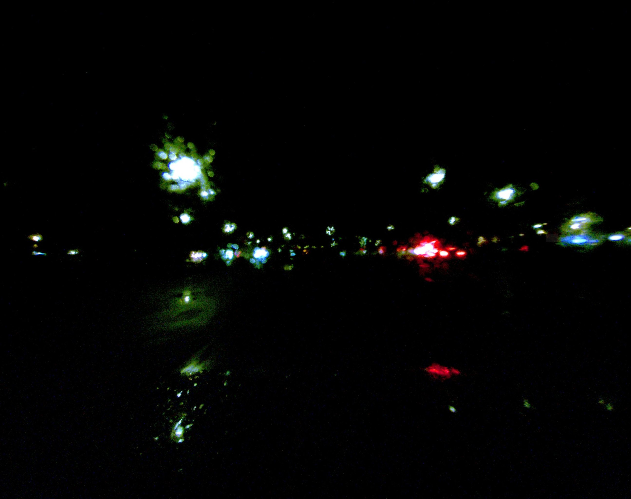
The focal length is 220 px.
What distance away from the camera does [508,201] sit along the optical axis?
14324mm

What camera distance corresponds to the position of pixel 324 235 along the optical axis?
63067mm

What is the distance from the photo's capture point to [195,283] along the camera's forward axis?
1142 cm

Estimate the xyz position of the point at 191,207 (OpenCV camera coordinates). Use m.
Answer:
(-16.15, -5.71, 28.62)

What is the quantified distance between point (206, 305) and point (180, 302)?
1.07 metres

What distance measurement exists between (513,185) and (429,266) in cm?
1016

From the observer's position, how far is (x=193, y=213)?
2372 cm

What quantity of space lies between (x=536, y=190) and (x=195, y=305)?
1921 cm

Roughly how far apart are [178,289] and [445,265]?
38.0 ft

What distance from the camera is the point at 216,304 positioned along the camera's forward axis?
6.96 metres

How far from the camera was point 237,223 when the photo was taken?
64.4ft

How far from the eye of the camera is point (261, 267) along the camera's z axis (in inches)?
807

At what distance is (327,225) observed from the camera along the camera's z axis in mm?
61929

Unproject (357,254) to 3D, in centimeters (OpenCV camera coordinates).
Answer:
(671, 32, 3603)

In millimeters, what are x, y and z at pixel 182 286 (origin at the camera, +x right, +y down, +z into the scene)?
(-6315, 1636, 10405)

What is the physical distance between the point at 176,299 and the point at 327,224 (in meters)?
55.5

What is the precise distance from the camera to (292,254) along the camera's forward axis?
37.5m

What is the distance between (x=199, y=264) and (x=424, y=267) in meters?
24.4
